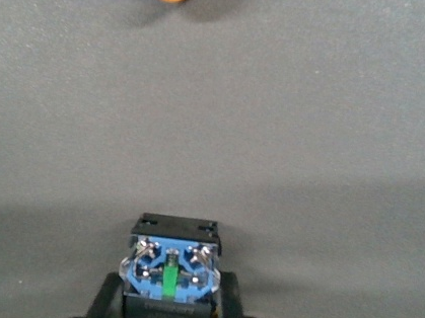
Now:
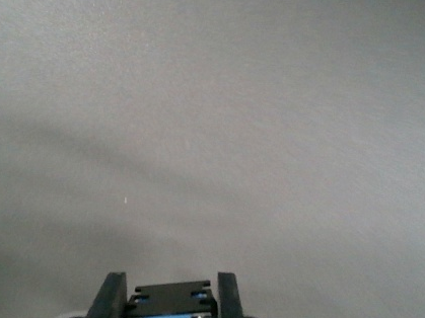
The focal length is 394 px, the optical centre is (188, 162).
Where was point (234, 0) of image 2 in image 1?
out of view
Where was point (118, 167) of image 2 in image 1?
out of view
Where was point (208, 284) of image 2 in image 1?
moved
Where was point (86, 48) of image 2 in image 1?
out of view
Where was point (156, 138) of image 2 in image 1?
out of view
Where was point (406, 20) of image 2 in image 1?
out of view
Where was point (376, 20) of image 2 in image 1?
out of view
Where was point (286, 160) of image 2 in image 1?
out of view
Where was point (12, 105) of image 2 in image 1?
out of view
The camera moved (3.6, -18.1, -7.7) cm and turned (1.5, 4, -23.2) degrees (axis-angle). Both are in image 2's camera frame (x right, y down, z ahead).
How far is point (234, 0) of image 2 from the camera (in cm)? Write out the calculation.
Same point in image 1: out of view, so can't triangulate
Estimated depth: about 21.3 cm
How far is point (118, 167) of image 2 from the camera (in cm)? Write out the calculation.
Same point in image 1: out of view, so can't triangulate
Estimated depth: about 22.4 cm
